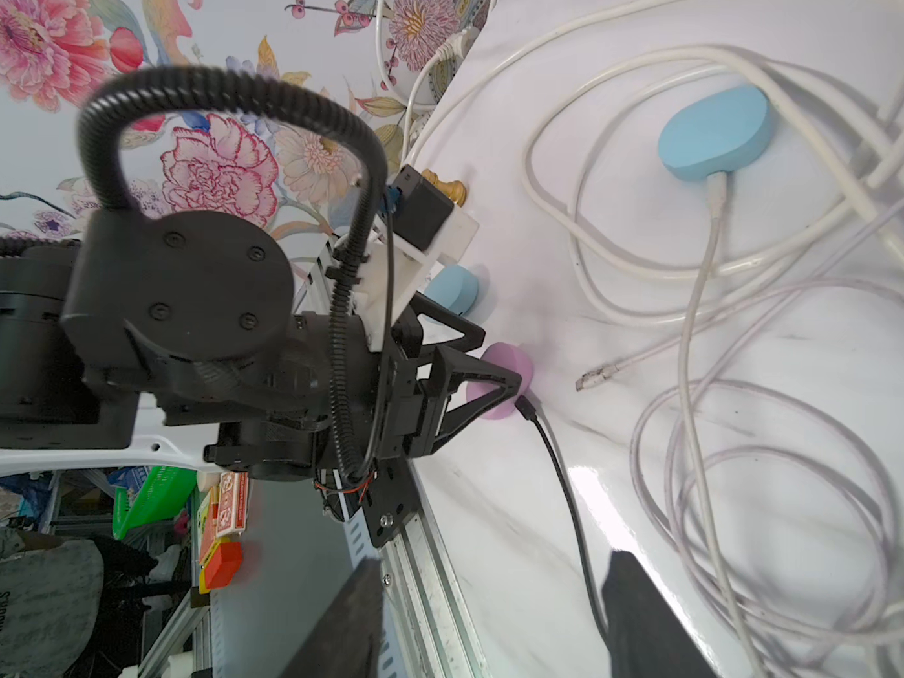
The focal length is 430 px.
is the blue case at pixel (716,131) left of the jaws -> nope
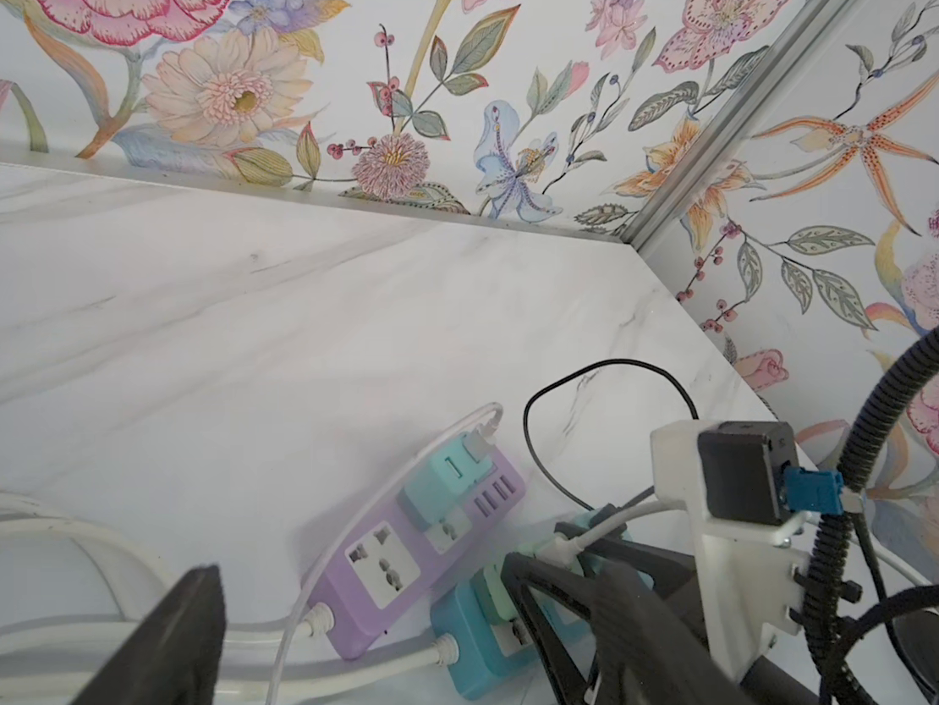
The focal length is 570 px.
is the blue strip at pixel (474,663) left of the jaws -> nope
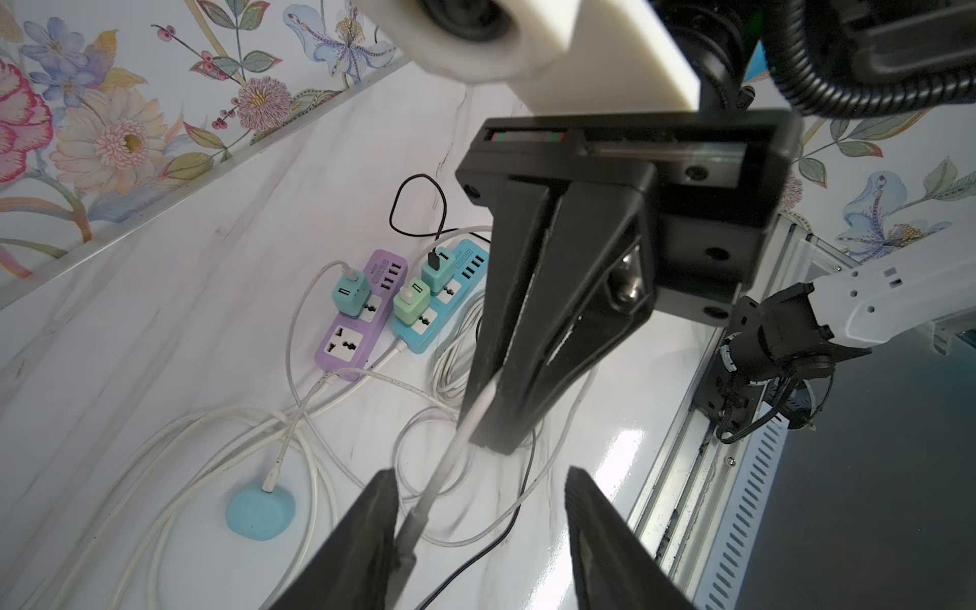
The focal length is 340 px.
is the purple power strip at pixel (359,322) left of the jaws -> yep
